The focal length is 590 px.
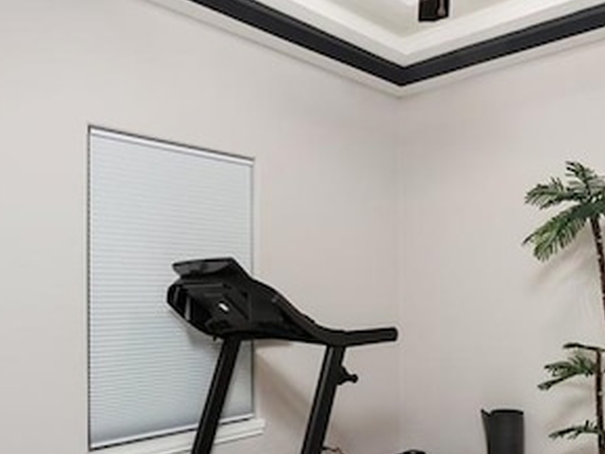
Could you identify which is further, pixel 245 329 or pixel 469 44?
pixel 469 44

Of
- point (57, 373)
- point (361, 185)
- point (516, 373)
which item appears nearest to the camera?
point (57, 373)

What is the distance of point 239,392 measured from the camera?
142 inches

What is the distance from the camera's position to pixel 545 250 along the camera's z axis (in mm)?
3054

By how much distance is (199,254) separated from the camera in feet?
11.6

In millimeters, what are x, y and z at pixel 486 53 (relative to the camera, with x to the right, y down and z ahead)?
(1217, -1131, 3835)

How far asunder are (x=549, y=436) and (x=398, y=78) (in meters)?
2.74

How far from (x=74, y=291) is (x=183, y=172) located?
868mm

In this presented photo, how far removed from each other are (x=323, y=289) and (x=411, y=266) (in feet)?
2.60

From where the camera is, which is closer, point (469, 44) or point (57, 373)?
point (57, 373)

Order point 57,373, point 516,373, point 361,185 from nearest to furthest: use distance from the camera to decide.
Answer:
point 57,373 < point 516,373 < point 361,185

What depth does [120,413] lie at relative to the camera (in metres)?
3.18

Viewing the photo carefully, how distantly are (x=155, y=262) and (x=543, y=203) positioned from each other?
2.19 meters

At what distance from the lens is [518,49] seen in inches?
145

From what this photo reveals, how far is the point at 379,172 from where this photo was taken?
454cm

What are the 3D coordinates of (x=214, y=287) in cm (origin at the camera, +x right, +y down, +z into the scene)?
(-38, 30, 291)

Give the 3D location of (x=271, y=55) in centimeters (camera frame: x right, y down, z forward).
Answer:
(-14, -105, 398)

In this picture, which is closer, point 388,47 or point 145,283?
point 145,283

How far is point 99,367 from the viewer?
3138 millimetres

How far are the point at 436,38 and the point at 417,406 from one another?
2628 mm

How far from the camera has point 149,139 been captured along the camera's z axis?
3.43m

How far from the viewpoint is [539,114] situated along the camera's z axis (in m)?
3.73

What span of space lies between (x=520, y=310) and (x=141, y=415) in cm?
233
